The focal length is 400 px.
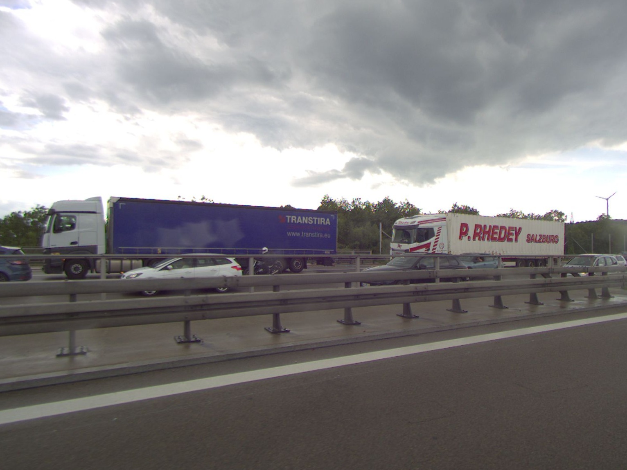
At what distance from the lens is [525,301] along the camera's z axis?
354 inches

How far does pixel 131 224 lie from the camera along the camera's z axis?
2112 cm

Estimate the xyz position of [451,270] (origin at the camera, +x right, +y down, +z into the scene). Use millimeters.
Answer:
(2788, 679, 8030)

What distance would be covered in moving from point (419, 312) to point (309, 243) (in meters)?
19.2

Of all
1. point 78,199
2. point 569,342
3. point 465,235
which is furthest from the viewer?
point 465,235

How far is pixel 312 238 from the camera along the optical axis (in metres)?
26.5

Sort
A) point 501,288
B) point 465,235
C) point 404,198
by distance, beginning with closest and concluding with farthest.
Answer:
point 501,288, point 465,235, point 404,198

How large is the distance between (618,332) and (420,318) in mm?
3173

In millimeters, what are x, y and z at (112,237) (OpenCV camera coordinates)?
(-10409, 119, 21293)

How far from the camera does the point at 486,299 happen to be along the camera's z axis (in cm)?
895

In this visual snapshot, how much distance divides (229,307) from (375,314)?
2799mm

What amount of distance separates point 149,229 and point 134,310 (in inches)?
703

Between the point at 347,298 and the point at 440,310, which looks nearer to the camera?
the point at 347,298

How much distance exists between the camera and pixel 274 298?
5.92m

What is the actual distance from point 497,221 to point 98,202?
25.5 meters

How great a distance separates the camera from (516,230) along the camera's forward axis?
30004mm

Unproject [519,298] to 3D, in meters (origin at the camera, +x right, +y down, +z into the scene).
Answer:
(4.87, 1.44, 9.34)

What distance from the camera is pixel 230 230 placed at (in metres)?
23.8

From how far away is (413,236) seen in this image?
25273 millimetres

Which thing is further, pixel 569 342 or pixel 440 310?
pixel 440 310

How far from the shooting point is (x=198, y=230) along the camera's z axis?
2280 cm

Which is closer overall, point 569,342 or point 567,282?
point 569,342

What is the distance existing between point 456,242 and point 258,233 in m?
13.2
